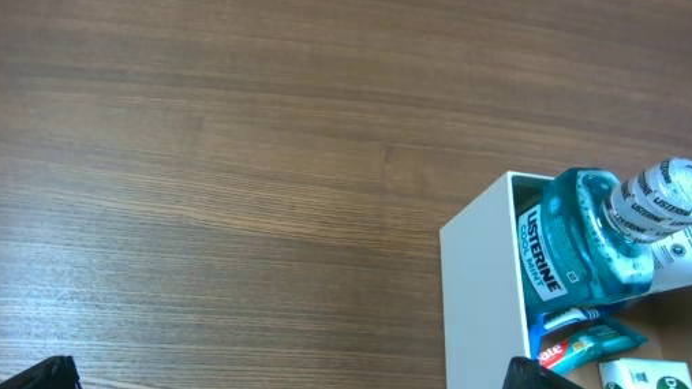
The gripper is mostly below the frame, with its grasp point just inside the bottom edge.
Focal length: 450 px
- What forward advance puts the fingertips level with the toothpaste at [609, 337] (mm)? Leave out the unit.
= 187
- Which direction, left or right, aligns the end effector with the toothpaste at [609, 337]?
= right
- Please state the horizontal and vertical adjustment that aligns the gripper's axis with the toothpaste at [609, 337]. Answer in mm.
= right 238 / down 150
